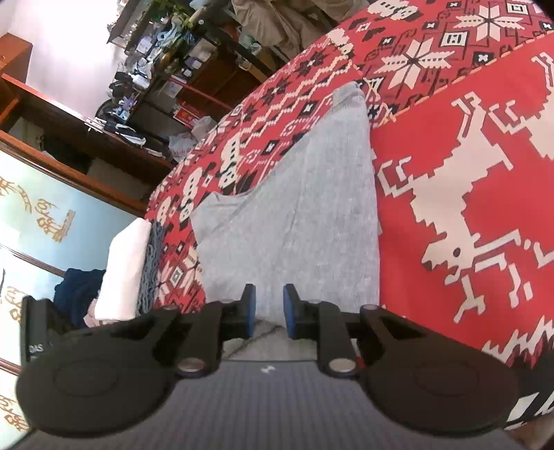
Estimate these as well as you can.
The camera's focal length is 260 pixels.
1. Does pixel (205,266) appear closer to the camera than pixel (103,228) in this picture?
yes
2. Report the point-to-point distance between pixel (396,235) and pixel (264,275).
4.4 in
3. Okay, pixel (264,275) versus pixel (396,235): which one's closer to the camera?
pixel (396,235)
